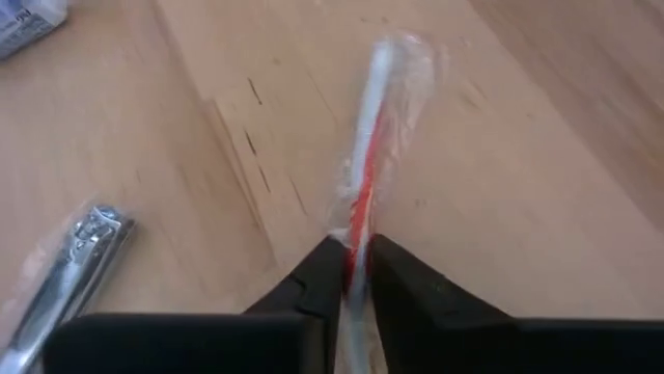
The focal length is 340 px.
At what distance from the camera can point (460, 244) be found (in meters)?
0.106

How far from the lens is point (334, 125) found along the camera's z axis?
12.2cm

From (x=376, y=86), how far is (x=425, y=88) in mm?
18

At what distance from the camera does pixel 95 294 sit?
4.53 inches

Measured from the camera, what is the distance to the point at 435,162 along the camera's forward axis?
11.4 centimetres

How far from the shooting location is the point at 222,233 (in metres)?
0.118

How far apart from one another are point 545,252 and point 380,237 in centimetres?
5.1

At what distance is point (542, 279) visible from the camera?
0.101 m

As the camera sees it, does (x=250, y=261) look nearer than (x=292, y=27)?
Yes

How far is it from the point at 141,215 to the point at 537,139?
141mm

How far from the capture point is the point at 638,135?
107 millimetres

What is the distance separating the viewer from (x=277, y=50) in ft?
0.438

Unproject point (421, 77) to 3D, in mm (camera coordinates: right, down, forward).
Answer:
(34, -41, 123)

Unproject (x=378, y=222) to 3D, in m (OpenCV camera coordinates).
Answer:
(0.016, 0.011, 0.112)

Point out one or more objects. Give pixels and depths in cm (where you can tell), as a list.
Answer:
- wrapped nail clipper (73, 270): 10.9 cm
- wrapped red-and-clear toothbrush (374, 135)

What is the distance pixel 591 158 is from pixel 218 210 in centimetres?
12.6

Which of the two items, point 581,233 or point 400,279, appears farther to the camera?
point 581,233

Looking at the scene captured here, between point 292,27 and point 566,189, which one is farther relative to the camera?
point 292,27
